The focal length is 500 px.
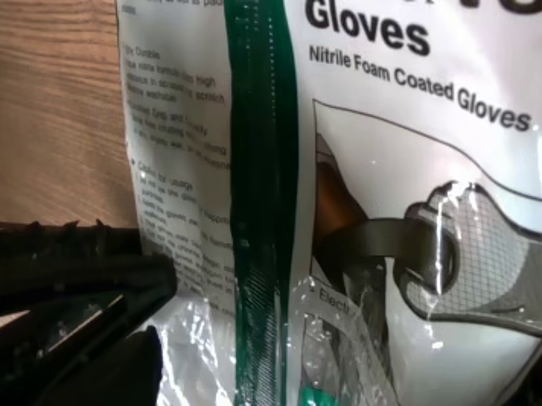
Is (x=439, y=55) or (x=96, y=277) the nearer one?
(x=439, y=55)

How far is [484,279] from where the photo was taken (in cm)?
6.3

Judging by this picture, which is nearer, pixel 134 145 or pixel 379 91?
pixel 379 91

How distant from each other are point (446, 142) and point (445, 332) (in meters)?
0.03

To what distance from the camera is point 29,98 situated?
0.21 metres

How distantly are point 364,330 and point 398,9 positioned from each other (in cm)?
5.2

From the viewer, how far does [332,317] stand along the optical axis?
0.09m

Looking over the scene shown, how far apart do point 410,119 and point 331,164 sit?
0.02 m

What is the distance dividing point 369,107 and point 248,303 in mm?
64

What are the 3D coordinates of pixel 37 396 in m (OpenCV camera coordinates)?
(-0.062, 0.051, 0.140)

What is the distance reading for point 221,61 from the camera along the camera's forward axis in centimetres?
9.9

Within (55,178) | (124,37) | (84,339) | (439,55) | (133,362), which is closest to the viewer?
(439,55)

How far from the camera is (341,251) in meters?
0.09

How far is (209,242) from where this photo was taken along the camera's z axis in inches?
4.96

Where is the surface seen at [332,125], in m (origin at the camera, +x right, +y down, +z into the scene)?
(0.010, -0.012, 0.078)

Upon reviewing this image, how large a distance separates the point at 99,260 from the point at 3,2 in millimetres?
130

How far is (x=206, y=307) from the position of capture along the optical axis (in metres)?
0.14

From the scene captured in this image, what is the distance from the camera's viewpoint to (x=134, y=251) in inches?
6.08

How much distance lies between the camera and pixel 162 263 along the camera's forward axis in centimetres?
15.0

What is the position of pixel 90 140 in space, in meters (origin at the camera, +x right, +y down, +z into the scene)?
(-0.065, -0.023, 0.183)

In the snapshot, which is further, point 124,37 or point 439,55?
point 124,37

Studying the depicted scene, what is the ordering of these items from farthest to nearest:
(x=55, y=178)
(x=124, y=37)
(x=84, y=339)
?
1. (x=55, y=178)
2. (x=84, y=339)
3. (x=124, y=37)

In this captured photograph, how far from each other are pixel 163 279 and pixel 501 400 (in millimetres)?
101
